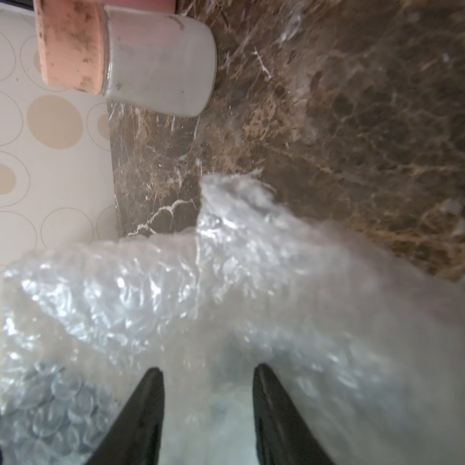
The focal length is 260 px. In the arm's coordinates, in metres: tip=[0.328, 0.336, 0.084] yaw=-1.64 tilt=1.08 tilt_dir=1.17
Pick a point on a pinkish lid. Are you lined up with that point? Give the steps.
Pinkish lid: pixel (68, 20)
Spot straight below the gripper: (334, 328)
Gap right in the picture ≈ -0.111 m
Gap up in the picture ≈ 0.151 m
Picture right, in the arm's axes = (cos(yaw), sin(yaw)) = (cos(-1.64), sin(-1.64)) = (-0.069, -0.998)
Picture up, in the arm's axes = (-sin(yaw), cos(yaw)) = (0.998, -0.069)
Move = gap right * picture right + gap up * picture up = -0.111 * (-0.069, -0.998) + 0.151 * (0.998, -0.069) = (0.158, 0.100) m
Target = tip + move = (0.328, 0.336) + (0.158, 0.100) = (0.486, 0.436) m
Distance to move = sqrt(0.158^2 + 0.100^2) = 0.187 m
Lined up (within 0.02 m)? 0.187 >= 0.02, so no
